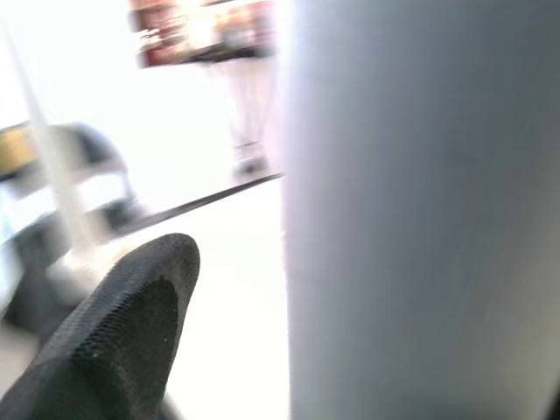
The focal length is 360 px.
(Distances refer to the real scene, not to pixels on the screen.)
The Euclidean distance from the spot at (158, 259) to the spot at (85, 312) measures 2 cm.
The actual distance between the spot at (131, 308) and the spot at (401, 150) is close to 5 cm.
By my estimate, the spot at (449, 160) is 4 cm from the camera.
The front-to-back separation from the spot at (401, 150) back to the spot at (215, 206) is 43 cm.
